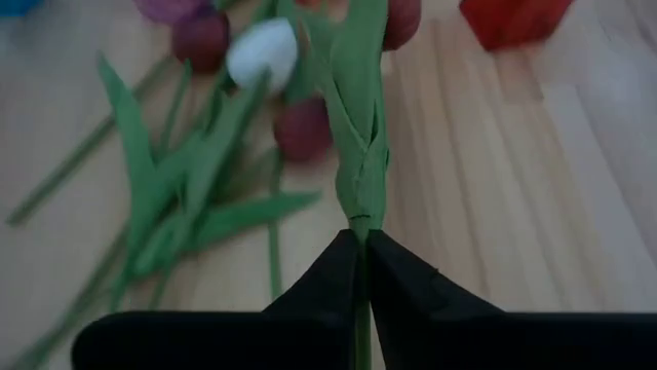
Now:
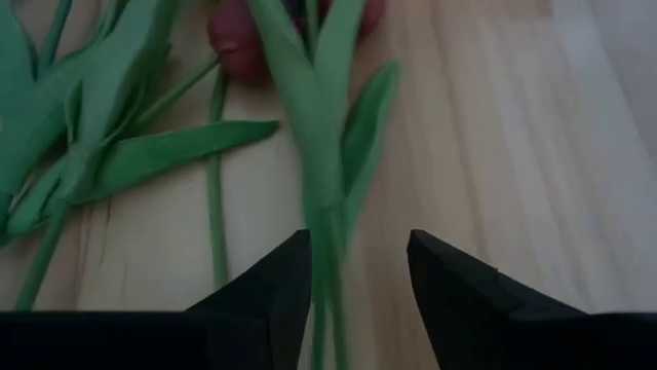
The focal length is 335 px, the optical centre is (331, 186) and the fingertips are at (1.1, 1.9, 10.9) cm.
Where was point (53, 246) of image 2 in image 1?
[165, 281]
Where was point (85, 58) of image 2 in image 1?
[189, 153]
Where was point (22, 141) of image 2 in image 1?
[146, 207]
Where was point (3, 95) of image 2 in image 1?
[135, 175]
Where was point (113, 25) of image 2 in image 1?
[208, 130]
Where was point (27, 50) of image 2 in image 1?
[151, 145]
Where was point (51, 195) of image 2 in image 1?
[164, 246]
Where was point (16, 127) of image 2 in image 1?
[143, 198]
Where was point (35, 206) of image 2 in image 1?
[151, 253]
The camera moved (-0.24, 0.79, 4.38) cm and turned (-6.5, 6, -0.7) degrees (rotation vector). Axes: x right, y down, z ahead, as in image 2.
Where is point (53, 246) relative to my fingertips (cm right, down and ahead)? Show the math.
In image 1: (165, 281)
Lens distortion: small
Corrected for the turn = (165, 281) rotated by (6.5, -6, 0.7) degrees = (123, 243)
Shift in x = 123 − 53 = 70 px
Pixels from centre = 123 − 331 = -208 px
Depth = (focal length × move right − pixels from centre × move ahead) / shift = (335 × (-0.24) − (-208) × 4.38) / 70 = (-80.4 − (-911.04)) / 70 = 830.64 / 70 = 11.9 cm
Right of the camera = (x − centre x) × depth / focal length = (53 − 331) × 11.9 / 335 = -9.9 cm
Down from the camera = (y − centre y) × depth / focal length = (246 − 186) × 11.9 / 335 = 2.1 cm
Offset = (right, down, depth) − fingertips = (-9.9, 2.1, 11.9) − (1.1, 1.9, 10.9) = (-11.0, 0.2, 1.0) cm
If I closed now, would that point be between the fingertips? no
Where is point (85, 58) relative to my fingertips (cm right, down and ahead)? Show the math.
In image 1: (189, 153)
Lens distortion: small
Corrected for the turn = (189, 153) rotated by (6.5, -6, 0.7) degrees = (143, 109)
Shift in x = 143 − 85 = 58 px
Pixels from centre = 143 − 331 = -188 px
Depth = (focal length × move right − pixels from centre × move ahead) / shift = (335 × (-0.24) − (-188) × 4.38) / 58 = (-80.4 − (-823.44)) / 58 = 743.04 / 58 = 12.8 cm
Right of the camera = (x − centre x) × depth / focal length = (85 − 331) × 12.8 / 335 = -9.4 cm
Down from the camera = (y − centre y) × depth / focal length = (58 − 186) × 12.8 / 335 = -4.9 cm
Offset = (right, down, depth) − fingertips = (-9.4, -4.9, 12.8) − (1.1, 1.9, 10.9) = (-10.5, -6.8, 1.9) cm
If I closed now, would that point be between the fingertips? no
